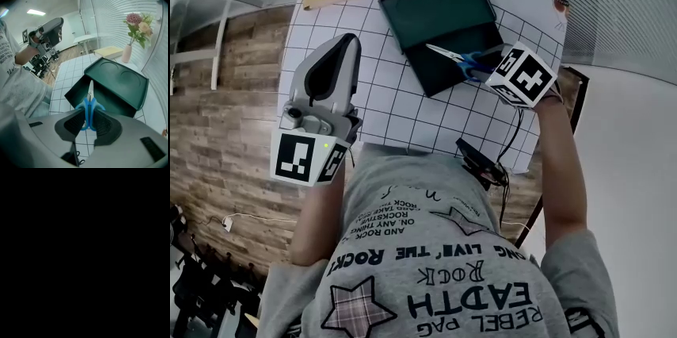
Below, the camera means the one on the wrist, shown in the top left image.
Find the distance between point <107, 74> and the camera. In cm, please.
17.9

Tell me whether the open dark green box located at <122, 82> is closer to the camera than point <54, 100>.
yes

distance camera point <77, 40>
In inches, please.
49.3

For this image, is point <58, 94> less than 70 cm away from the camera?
yes

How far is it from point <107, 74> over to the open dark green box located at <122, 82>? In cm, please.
6.4

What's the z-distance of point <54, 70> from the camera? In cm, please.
195.1

